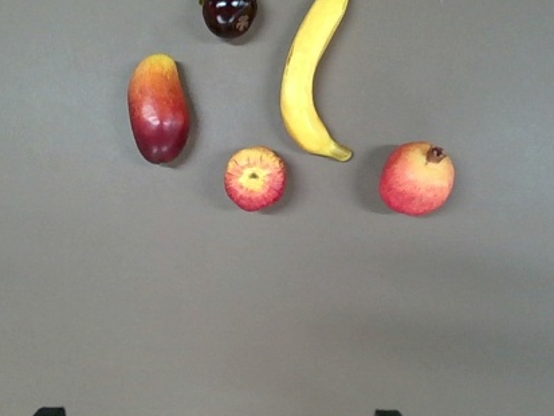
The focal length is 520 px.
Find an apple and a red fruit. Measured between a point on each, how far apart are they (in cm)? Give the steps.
Apple: at (416, 181), depth ≈ 53.5 cm
Red fruit: at (160, 121), depth ≈ 57.3 cm
Offset across the image ≈ 28.0 cm
Depth offset = 57.3 - 53.5 = 3.8 cm
Straight-line distance = √(offset across the image² + depth offset²) = √(28.0² + 3.8²) = 28.3 cm
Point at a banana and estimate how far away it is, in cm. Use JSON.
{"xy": [318, 27], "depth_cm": 56.0}
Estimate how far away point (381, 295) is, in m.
0.628
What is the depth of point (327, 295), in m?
0.634
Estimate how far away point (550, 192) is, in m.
0.594
